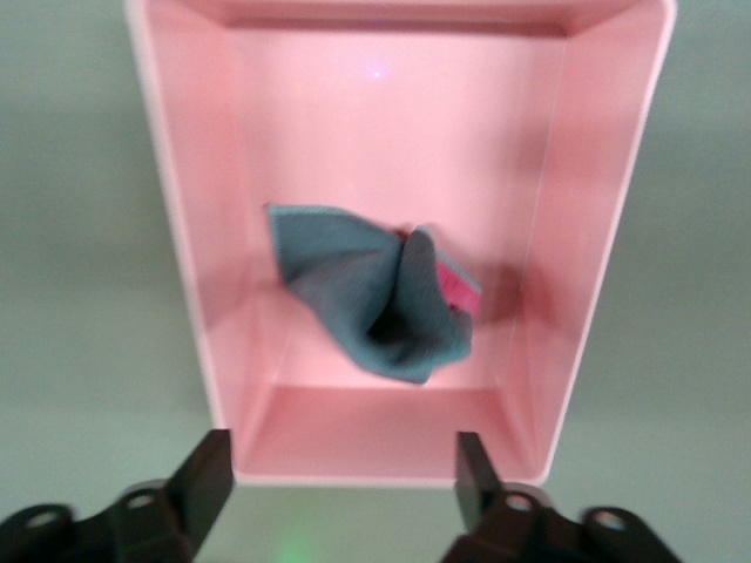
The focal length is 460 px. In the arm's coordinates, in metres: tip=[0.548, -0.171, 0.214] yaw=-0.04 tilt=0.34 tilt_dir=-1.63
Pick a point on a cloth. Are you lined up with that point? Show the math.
Cloth: pixel (373, 300)
Where the gripper would land: (363, 244)
Offset right in the picture ≈ 0.008 m
Offset up in the picture ≈ -0.027 m
Picture right, in the arm's axes = (cos(yaw), sin(yaw)) = (cos(-0.04), sin(-0.04)) = (0.999, -0.040)
Picture up, in the arm's axes = (-sin(yaw), cos(yaw)) = (0.040, 0.999)
Move = offset right * picture right + offset up * picture up = 0.008 * (0.999, -0.040) + (-0.027) * (0.040, 0.999) = (0.007, -0.027) m
Target = tip + move = (0.548, -0.171) + (0.007, -0.027) = (0.555, -0.198) m
Length of the move = sqrt(0.007^2 + (-0.027)^2) = 0.028 m
Lined up (within 0.02 m)? 0.028 >= 0.02, so no
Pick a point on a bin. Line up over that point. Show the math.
Bin: pixel (183, 235)
Where the gripper would land: (363, 244)
Offset right in the picture ≈ -0.098 m
Offset up in the picture ≈ 0.038 m
Picture right, in the arm's axes = (cos(yaw), sin(yaw)) = (cos(-0.04), sin(-0.04)) = (0.999, -0.040)
Picture up, in the arm's axes = (-sin(yaw), cos(yaw)) = (0.040, 0.999)
Move = offset right * picture right + offset up * picture up = -0.098 * (0.999, -0.040) + 0.038 * (0.040, 0.999) = (-0.096, 0.042) m
Target = tip + move = (0.548, -0.171) + (-0.096, 0.042) = (0.452, -0.129) m
Length of the move = sqrt((-0.096)^2 + 0.042^2) = 0.105 m
Lined up to begin with (within 0.02 m)? 0.105 >= 0.02, so no
